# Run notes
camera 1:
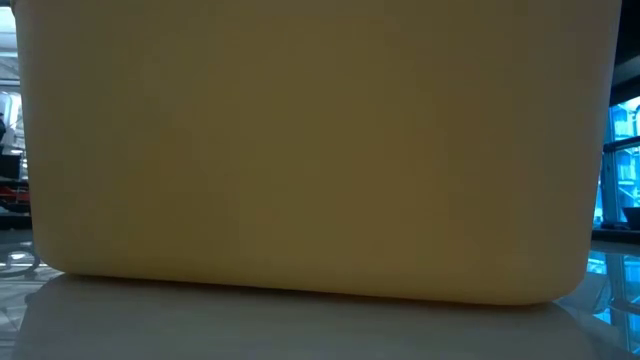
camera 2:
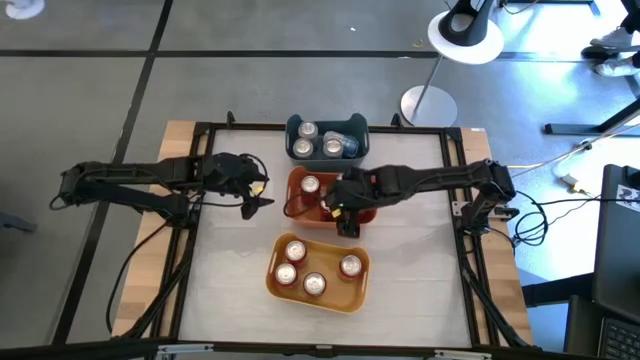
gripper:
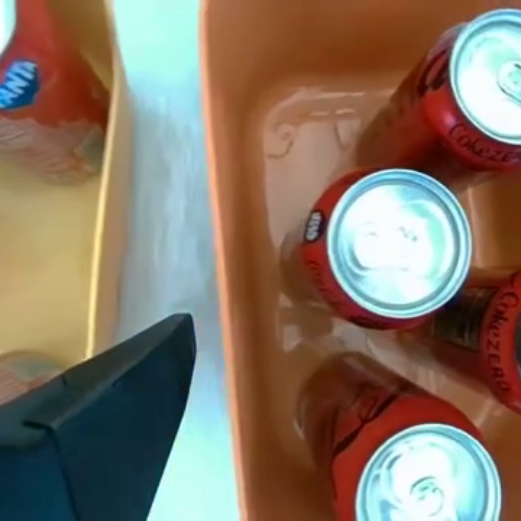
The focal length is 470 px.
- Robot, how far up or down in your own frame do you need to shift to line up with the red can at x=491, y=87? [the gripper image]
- It's 5.5 centimetres up.
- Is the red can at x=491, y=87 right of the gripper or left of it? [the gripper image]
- Right, no doubt.
